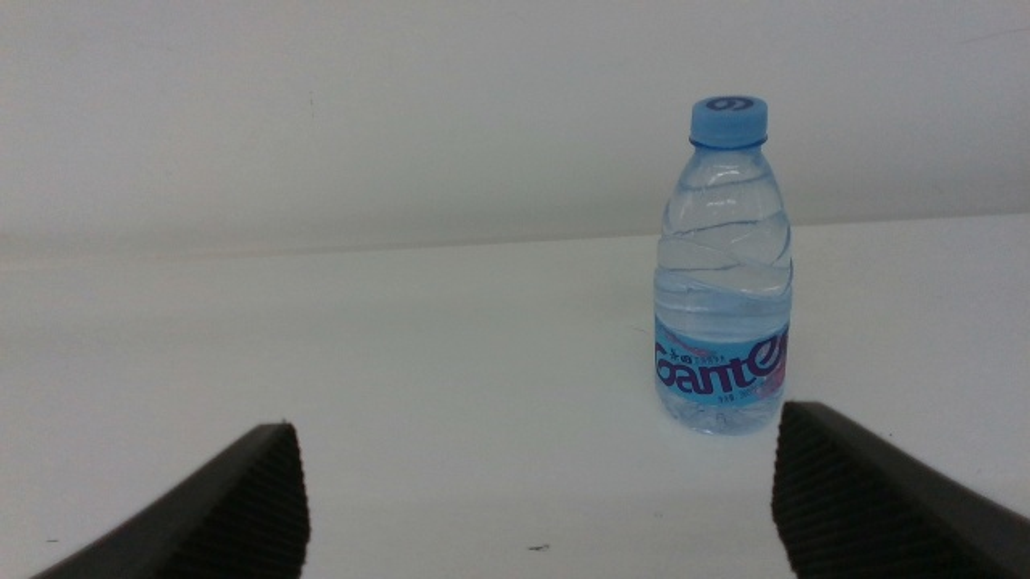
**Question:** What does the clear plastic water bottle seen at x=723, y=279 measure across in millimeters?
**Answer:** About 59 millimetres

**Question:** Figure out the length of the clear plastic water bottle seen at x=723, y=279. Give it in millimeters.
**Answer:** About 158 millimetres

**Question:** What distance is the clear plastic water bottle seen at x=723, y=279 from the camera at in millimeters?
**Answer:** About 328 millimetres

